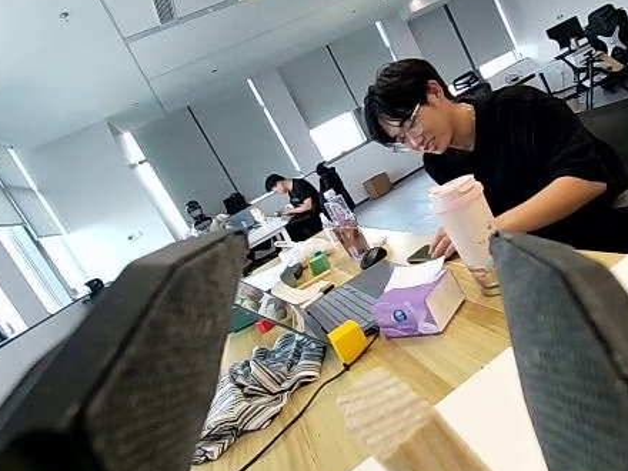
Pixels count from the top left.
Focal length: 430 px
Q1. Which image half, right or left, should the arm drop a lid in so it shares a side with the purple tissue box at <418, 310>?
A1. right

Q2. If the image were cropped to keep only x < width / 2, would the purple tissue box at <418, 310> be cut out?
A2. yes

